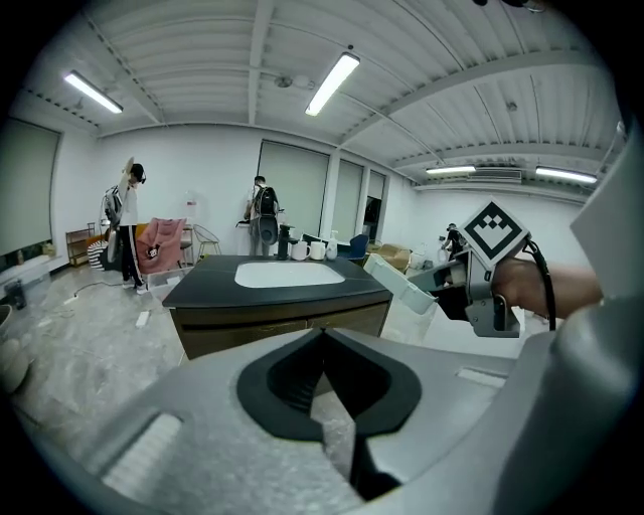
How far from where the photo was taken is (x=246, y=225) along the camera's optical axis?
7.874ft

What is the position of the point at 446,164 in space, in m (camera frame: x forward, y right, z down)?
(2.575, 2.841, -2.110)

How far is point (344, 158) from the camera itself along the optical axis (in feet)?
10.884

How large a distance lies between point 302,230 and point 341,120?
2441 mm

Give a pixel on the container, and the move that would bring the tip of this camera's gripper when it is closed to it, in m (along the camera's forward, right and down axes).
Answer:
(398, 286), offset (0.093, 0.103, -0.011)

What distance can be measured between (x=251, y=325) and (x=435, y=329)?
1.556 meters

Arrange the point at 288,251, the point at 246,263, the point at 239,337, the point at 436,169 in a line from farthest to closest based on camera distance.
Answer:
the point at 436,169 > the point at 288,251 > the point at 246,263 > the point at 239,337

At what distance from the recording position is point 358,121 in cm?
222.0

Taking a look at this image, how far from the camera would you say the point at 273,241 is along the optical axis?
2.230 meters

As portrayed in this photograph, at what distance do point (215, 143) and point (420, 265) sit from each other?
5973 millimetres

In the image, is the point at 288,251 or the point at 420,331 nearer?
the point at 288,251

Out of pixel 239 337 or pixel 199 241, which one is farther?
pixel 199 241

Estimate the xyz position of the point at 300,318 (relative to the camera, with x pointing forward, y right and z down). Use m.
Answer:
(0.461, -0.068, 0.197)

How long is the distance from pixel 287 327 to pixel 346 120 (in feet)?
10.998

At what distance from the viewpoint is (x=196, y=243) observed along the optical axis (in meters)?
2.344

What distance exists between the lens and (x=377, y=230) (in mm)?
4417

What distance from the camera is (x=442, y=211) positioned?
12.695 feet

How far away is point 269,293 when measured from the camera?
43.5 centimetres
